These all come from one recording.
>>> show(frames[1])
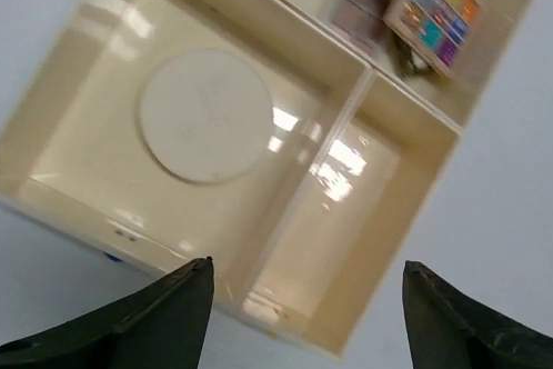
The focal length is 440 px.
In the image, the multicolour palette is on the right.
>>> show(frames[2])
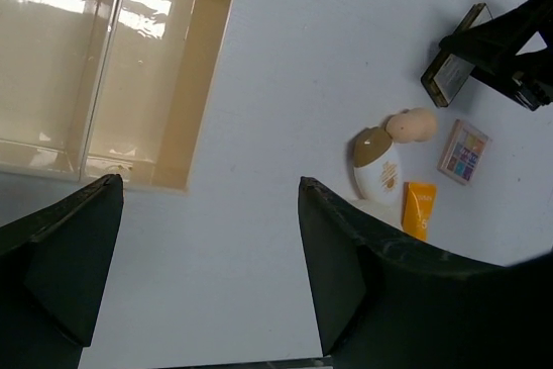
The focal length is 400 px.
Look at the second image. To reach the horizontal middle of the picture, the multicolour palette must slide left.
